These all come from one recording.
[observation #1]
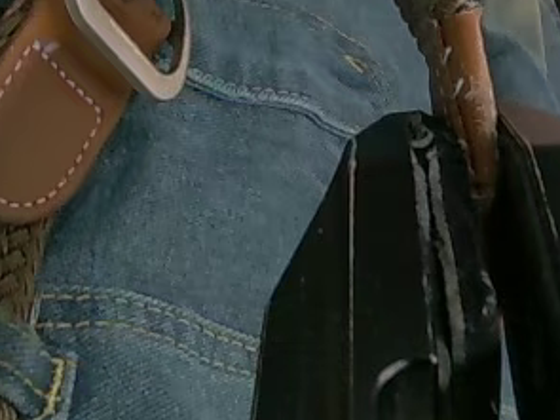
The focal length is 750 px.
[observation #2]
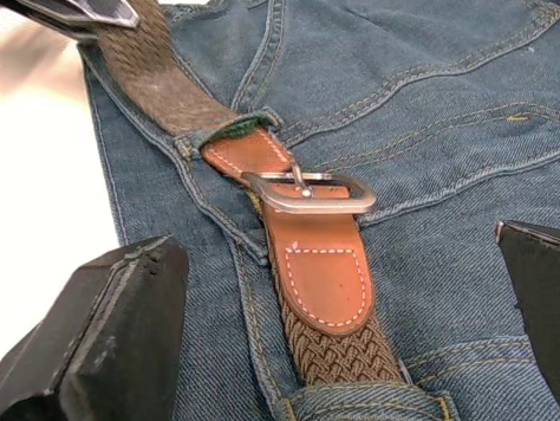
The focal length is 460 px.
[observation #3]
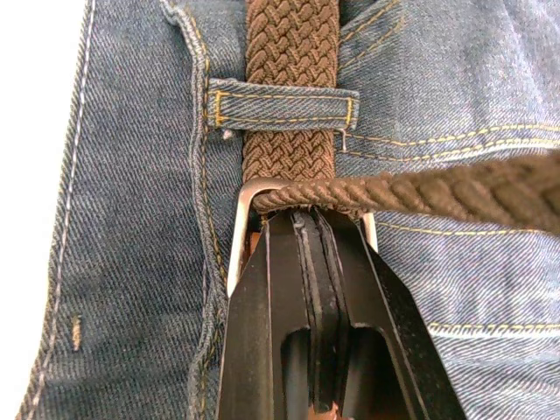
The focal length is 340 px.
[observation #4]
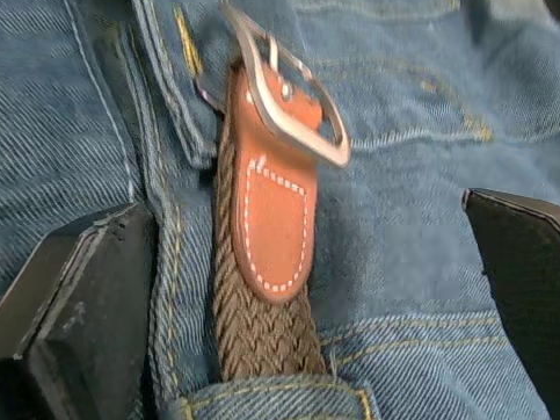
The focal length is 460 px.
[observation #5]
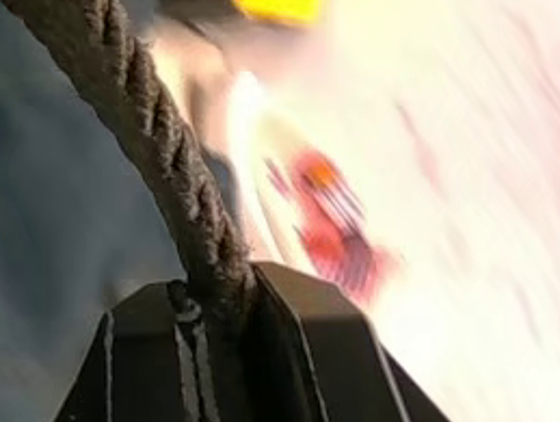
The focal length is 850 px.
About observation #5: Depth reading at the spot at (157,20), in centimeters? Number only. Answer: 47.3
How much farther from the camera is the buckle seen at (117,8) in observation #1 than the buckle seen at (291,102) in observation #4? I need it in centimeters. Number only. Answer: 4.2
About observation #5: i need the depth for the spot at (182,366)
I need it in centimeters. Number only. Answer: 7.2
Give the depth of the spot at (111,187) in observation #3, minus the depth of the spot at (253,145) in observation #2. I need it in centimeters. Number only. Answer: -10.6
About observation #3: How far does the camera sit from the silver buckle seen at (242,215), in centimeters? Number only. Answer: 9.8
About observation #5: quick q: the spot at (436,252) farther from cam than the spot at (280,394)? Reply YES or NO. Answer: YES.
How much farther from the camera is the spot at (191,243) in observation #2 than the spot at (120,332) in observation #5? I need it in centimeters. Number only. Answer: 10.2
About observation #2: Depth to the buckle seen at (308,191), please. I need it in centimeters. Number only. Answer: 17.1
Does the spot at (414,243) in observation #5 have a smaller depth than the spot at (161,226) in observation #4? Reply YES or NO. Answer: NO.
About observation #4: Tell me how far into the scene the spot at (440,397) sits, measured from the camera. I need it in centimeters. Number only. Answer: 11.4
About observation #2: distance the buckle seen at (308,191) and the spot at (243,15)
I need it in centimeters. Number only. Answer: 17.0
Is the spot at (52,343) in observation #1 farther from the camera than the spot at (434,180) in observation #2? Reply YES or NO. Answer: NO.
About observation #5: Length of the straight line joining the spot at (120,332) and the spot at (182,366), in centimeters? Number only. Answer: 0.6
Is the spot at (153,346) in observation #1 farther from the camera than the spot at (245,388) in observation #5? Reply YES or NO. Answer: YES.
